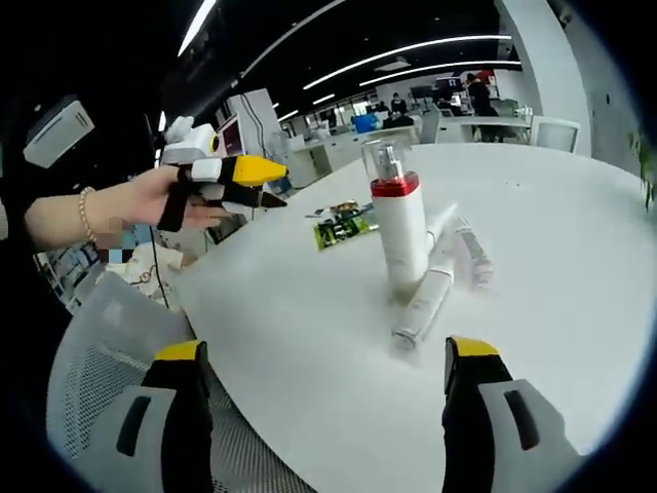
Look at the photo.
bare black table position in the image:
not found
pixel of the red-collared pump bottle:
(398, 228)
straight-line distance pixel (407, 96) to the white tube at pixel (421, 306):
6.184 meters
